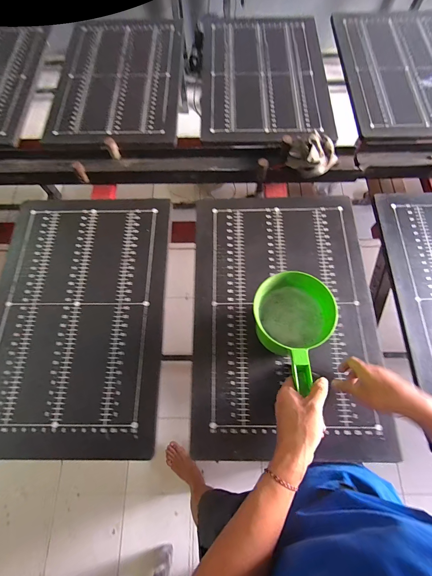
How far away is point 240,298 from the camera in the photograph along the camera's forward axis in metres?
0.628

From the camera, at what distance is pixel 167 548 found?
1.193m

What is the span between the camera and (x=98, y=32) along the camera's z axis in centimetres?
100.6

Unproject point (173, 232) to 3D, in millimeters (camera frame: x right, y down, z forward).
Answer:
(-112, -146, 723)

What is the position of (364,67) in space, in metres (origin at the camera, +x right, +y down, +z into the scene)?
(0.506, -0.753, 0.928)

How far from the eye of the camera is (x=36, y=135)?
2.811 ft

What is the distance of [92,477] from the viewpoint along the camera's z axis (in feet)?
4.199

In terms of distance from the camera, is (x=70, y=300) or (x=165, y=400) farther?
(x=165, y=400)

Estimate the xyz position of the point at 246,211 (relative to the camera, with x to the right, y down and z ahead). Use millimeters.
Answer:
(79, -200, 712)

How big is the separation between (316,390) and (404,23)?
1.407 metres

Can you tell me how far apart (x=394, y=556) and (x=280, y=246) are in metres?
0.553

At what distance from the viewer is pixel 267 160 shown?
2.363 feet

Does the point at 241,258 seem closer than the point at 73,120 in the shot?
Yes

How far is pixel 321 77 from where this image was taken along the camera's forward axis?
3.001 ft

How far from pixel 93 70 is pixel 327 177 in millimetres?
857

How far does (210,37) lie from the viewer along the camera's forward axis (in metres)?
0.973

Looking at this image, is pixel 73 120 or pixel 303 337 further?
pixel 73 120

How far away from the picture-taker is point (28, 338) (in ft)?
2.001

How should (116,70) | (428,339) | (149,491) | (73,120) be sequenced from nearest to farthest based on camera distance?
(428,339) < (73,120) < (116,70) < (149,491)

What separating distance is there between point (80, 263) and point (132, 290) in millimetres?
153

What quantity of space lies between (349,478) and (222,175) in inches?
28.82

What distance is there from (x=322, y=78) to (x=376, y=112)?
0.229 metres

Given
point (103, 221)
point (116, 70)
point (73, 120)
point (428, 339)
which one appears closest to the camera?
point (428, 339)
